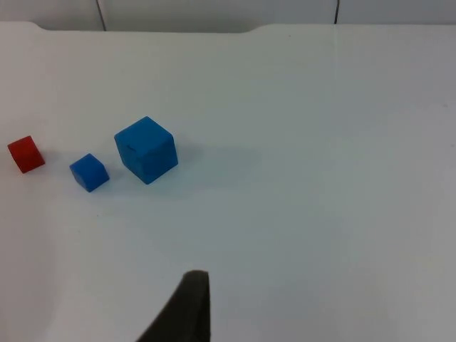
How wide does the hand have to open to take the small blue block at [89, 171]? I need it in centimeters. 3.4
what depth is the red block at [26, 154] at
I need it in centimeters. 52.1
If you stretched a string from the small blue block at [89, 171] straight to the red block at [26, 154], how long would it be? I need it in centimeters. 8.9
